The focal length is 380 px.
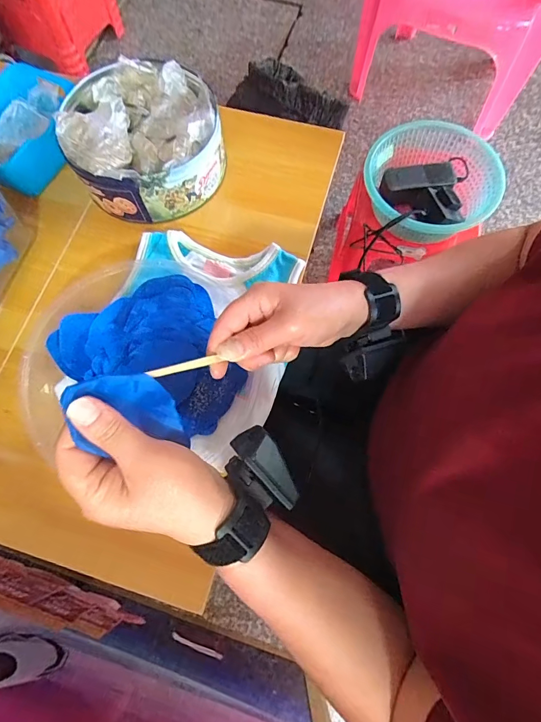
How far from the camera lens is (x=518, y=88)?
1.00 metres

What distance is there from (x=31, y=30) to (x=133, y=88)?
949 millimetres

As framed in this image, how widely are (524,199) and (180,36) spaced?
44.96 inches

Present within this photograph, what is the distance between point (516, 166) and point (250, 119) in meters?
0.91

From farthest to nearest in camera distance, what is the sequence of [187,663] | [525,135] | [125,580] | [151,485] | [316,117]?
[525,135] → [316,117] → [187,663] → [125,580] → [151,485]

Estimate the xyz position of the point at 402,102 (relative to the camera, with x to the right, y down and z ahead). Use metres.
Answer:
(0.399, -0.778, 1.131)

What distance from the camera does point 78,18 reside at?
111.6 cm

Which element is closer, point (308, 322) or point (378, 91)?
point (308, 322)

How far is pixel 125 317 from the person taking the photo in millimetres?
410

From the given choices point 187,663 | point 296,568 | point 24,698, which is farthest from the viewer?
point 187,663

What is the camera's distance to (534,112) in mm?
1099

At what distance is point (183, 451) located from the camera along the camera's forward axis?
26.7 cm

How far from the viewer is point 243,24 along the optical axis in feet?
3.96

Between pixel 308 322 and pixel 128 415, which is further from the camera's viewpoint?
pixel 308 322

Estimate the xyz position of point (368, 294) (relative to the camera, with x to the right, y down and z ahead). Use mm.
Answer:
(86, -59, 334)

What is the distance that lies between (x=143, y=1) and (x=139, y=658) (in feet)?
5.63

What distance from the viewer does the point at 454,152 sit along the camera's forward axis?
2.308 feet

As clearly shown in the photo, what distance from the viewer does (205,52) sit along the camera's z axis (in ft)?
3.83

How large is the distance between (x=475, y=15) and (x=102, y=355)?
1129 mm

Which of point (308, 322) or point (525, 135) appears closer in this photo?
point (308, 322)

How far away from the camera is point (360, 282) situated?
1.115ft

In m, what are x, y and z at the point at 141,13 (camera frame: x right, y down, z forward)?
(-0.408, -1.105, 1.195)

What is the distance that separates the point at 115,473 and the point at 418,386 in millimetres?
246
